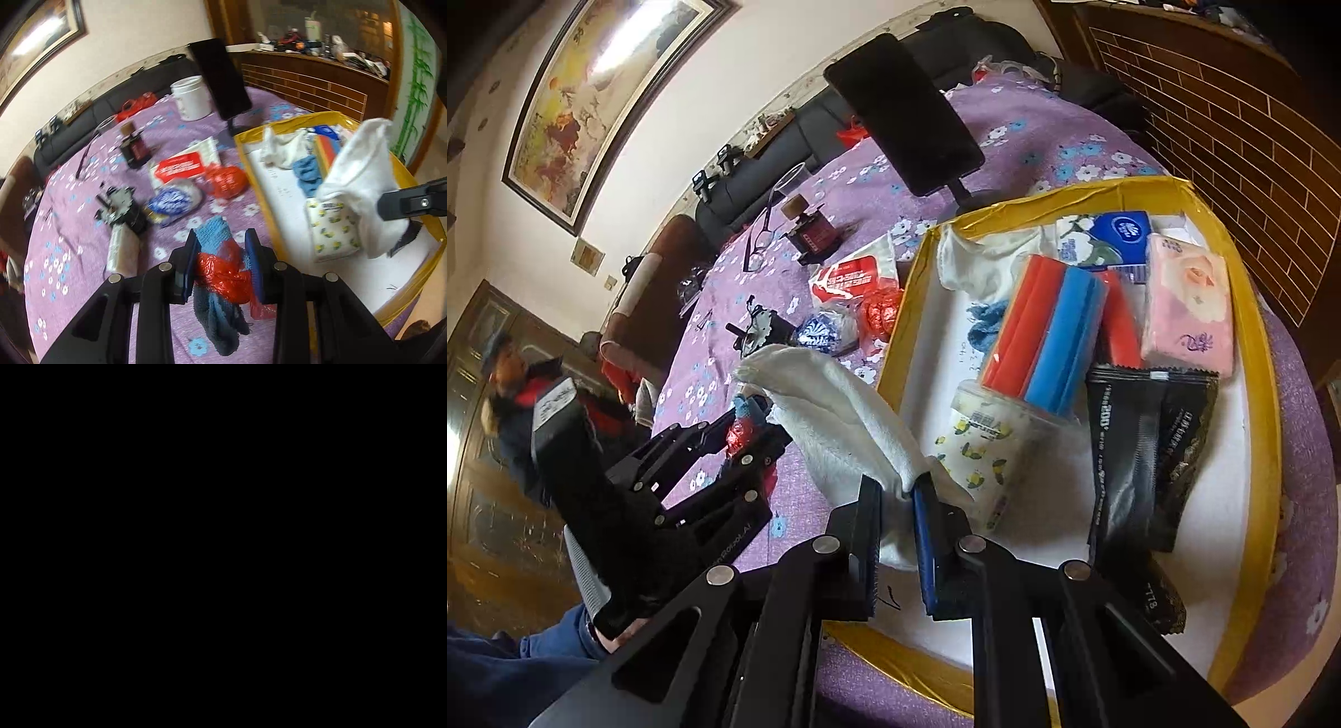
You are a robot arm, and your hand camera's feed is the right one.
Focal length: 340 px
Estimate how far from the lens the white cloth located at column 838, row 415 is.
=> 5.1 in
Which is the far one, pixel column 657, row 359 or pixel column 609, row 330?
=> Pixel column 657, row 359
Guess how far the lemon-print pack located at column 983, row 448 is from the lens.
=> 7.0 in
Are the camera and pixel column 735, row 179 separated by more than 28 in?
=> Yes
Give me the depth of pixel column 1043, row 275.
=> 6.4 in
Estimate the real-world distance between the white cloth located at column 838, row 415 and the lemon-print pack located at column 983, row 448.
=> 3.4 in
